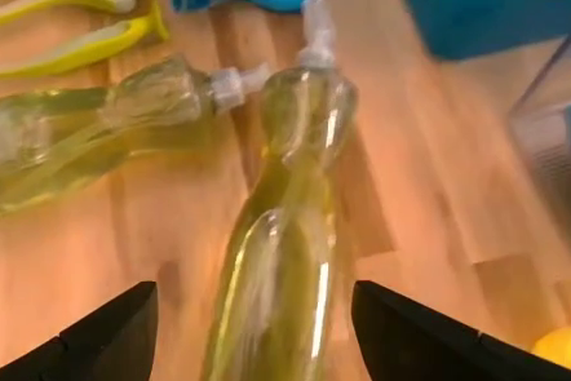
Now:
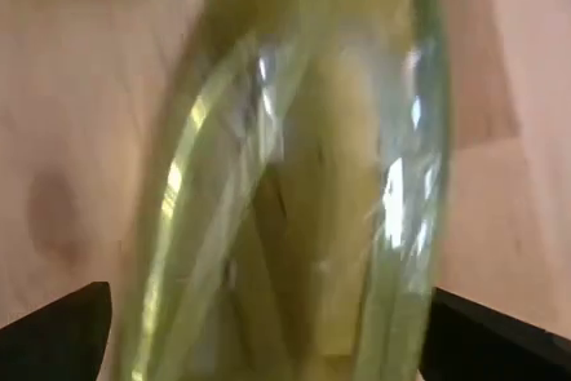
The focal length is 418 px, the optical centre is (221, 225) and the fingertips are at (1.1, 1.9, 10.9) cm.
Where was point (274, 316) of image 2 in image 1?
[283, 338]
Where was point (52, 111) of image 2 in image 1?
[173, 235]
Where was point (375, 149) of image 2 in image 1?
[316, 255]
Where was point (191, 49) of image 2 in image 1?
[245, 212]
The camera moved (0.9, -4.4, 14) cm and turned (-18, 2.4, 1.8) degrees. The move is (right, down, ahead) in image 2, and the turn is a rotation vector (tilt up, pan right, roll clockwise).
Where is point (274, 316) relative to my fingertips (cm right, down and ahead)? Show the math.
Same point in image 1: (283, 338)
Lens distortion: small
Without the rotation = (283, 338) rotated by (18, -2.4, -1.8) degrees = (265, 202)
Parallax in y = 202 − 316 = -114 px
Pixels from centre = 202 − 225 = -23 px
Depth = (focal length × move down − pixels from centre × move ahead) ÷ parallax = (418 × (-4.4) − (-23) × 14) ÷ (-114) = (-1839.2 − (-322)) ÷ (-114) = -1517.2 ÷ (-114) = 13.3 cm
Right of the camera = (x − centre x) × depth ÷ focal length = (274 − 221) × 13.3 ÷ 418 = 1.7 cm
Down from the camera = (y − centre y) × depth ÷ focal length = (316 − 225) × 13.3 ÷ 418 = 2.9 cm
From the fingertips = (right, down, depth) − fingertips = (1.7, 2.9, 13.3) − (1.1, 1.9, 10.9) = (0.6, 1.0, 2.4) cm
Is that point where the fingertips would close? no
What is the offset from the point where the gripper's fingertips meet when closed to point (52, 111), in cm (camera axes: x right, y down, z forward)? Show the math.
Same point in image 1: (173, 235)
Lens distortion: small
Without the rotation = (173, 235) rotated by (18, -2.4, -1.8) degrees = (151, 102)
Parallax in x = 151 − 52 = 99 px
Pixels from centre = 151 − 221 = -70 px
Depth = (focal length × move right − pixels from centre × move ahead) ÷ parallax = (418 × 0.9 − (-70) × 14) ÷ 99 = (376.2 − (-980)) ÷ 99 = 1356.2 ÷ 99 = 13.7 cm
Right of the camera = (x − centre x) × depth ÷ focal length = (52 − 221) × 13.7 ÷ 418 = -5.5 cm
Down from the camera = (y − centre y) × depth ÷ focal length = (111 − 225) × 13.7 ÷ 418 = -3.7 cm
From the fingertips = (right, down, depth) − fingertips = (-5.5, -3.7, 13.7) − (1.1, 1.9, 10.9) = (-6.6, -5.6, 2.8) cm
Is that point where the fingertips would close? no
